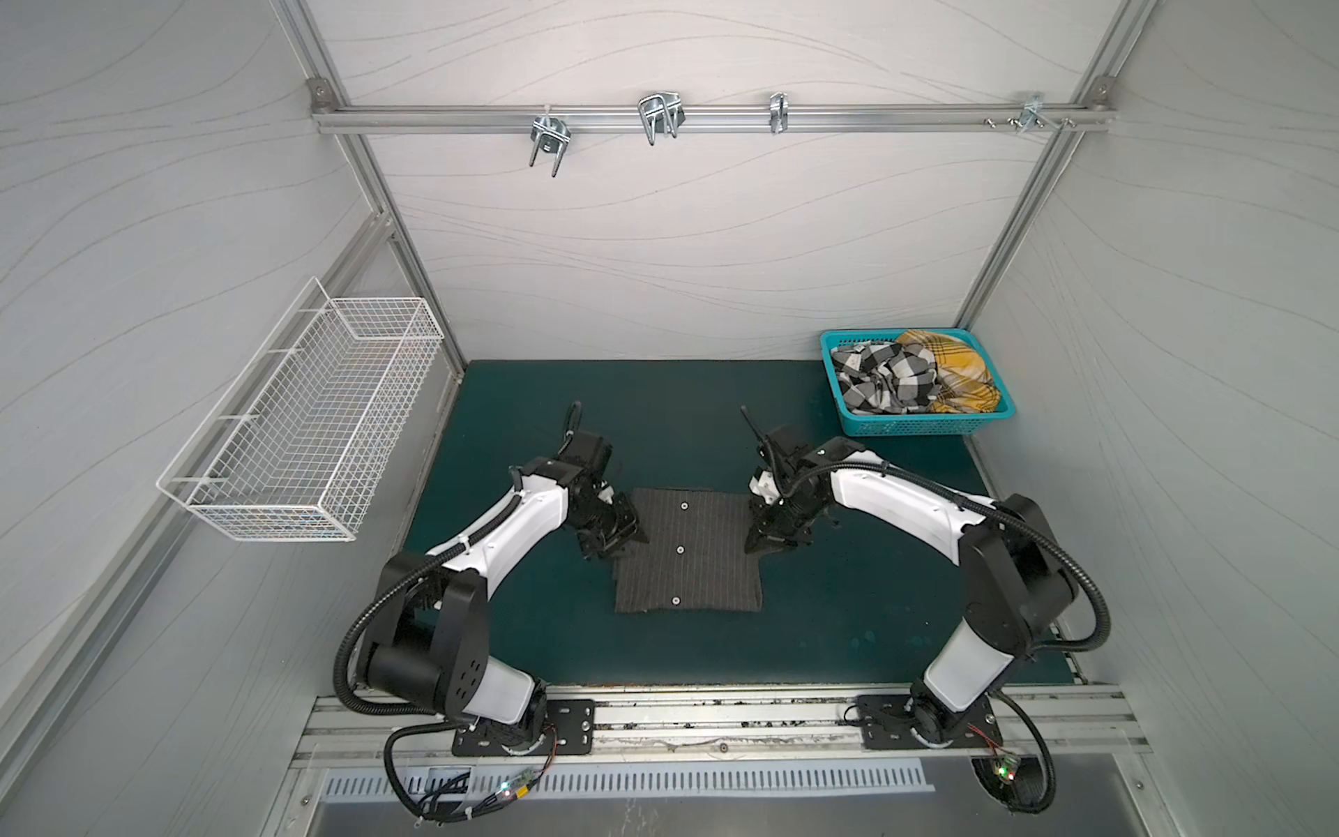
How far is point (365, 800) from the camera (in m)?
0.700
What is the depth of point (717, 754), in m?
0.736
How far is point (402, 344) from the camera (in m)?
0.708
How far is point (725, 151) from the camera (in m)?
0.891
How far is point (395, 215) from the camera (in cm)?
95.9
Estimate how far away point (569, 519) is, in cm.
64.3
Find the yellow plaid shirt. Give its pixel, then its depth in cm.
(966, 386), 105.5 cm
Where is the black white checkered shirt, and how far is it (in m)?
(875, 376), 1.120 m
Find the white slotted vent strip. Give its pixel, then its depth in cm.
(369, 786), 70.7 cm
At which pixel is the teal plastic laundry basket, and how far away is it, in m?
(950, 425), 1.059 m
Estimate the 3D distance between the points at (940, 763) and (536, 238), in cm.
111.2
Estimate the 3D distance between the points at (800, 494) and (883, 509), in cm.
12.2
